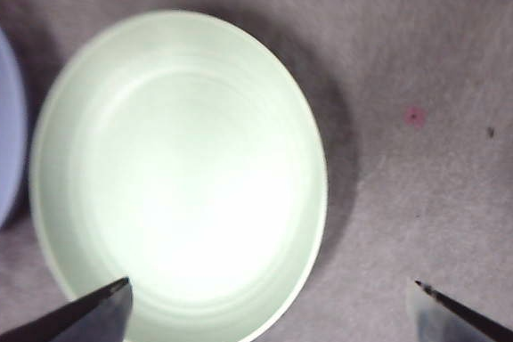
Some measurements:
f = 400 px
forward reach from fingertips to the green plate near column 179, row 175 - 13 centimeters
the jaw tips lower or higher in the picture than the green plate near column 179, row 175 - lower
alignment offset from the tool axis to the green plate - left: 6 centimeters, then up: 0 centimeters
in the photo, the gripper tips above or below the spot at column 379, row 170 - below
